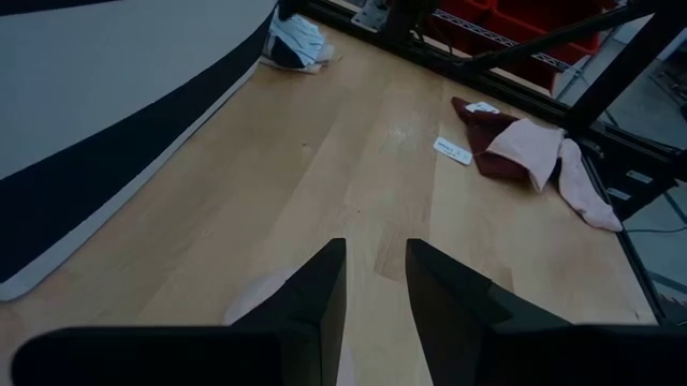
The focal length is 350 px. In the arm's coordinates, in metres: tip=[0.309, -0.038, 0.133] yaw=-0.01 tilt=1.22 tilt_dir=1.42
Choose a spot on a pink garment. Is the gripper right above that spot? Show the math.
Pink garment: at (532, 145)
Going straight down, the gripper lands: below the image
Offset right in the image ≈ 0.266 m
Offset up in the image ≈ 0.303 m
Image right, in the arm's axes = (cos(yaw), sin(yaw)) = (cos(-0.01), sin(-0.01)) = (1.000, -0.010)
Image up, in the arm's axes = (-sin(yaw), cos(yaw)) = (0.010, 1.000)
Move = offset right × image right + offset up × image up = 0.266 × (1.000, -0.010) + 0.303 × (0.010, 1.000) = (0.269, 0.300) m
New position = tip + move = (0.309, -0.038) + (0.269, 0.300) = (0.578, 0.262) m
Distance to move = √(0.269² + 0.300²) = 0.403 m
Lined up (within 0.02 m)? 0.403 ≥ 0.02, so no
